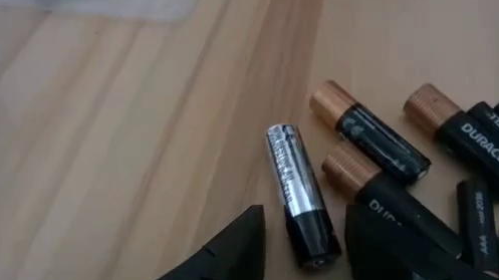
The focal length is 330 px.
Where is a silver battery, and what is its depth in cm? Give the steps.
Location: (299, 193)
Endpoints: (275, 124), (322, 266)
Size in pixels = √((322 − 275)² + (266 − 124)²) = 150 px
True size ≈ 5.0 cm
Distance from the camera = focal length × true size ÷ size in pixels = 330 × 5.0 ÷ 150 = 11.0 cm
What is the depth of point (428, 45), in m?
0.145
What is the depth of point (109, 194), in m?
0.118
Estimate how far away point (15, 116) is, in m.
0.139
